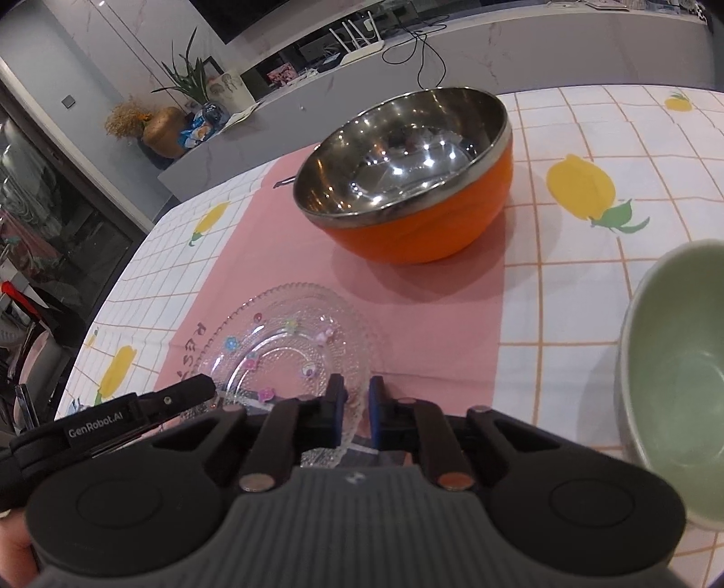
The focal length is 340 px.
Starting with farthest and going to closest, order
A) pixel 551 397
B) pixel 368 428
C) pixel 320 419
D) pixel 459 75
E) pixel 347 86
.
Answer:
1. pixel 347 86
2. pixel 459 75
3. pixel 368 428
4. pixel 551 397
5. pixel 320 419

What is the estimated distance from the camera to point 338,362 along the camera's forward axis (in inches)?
7.31

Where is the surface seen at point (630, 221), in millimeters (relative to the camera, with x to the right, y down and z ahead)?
(158, -48, 145)

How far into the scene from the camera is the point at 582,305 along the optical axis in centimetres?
14.1

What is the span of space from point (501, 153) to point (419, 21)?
4.837 feet

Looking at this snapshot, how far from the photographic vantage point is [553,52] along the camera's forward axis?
805 millimetres

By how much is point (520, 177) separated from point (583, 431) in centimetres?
17.1

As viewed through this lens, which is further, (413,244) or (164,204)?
(164,204)

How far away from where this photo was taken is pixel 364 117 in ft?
0.678

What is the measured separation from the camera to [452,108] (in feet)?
0.586

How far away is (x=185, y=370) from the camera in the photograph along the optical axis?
26.9cm

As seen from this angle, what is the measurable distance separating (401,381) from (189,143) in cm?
213.1

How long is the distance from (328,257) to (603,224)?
19.1cm

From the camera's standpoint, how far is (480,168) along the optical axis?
0.127 m

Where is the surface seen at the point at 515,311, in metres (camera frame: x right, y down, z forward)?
(0.079, 0.003, 0.158)

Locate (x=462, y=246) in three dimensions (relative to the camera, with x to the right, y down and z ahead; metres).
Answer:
(0.054, -0.031, 0.169)

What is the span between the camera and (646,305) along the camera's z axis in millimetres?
81

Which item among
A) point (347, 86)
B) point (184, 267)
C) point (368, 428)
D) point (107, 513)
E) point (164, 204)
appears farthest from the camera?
point (164, 204)

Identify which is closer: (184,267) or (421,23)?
(184,267)

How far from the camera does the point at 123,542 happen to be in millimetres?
33

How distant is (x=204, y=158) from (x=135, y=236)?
0.901 m

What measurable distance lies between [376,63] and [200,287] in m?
1.194

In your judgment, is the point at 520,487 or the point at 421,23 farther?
the point at 421,23
